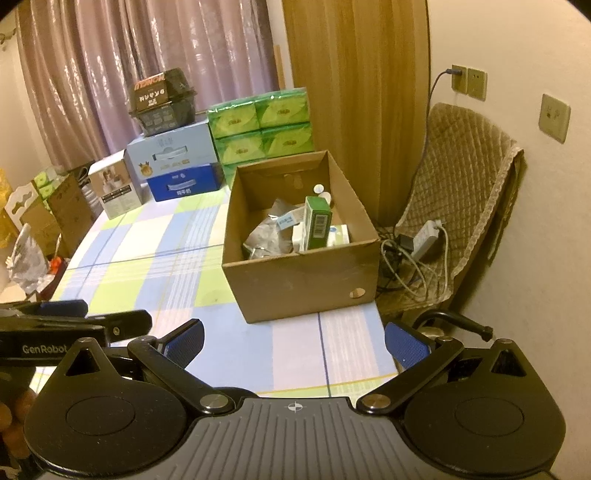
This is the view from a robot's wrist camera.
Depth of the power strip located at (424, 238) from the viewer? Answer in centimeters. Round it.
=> That's 85 centimeters.
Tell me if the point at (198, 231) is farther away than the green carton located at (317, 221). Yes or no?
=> yes
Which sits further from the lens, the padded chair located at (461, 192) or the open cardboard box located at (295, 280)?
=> Probably the padded chair.
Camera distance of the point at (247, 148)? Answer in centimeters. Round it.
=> Somewhere near 71 centimeters.
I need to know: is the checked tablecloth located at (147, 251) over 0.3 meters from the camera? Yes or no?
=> yes
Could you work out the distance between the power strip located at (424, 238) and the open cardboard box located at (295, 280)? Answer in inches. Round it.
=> Just about 25 inches.
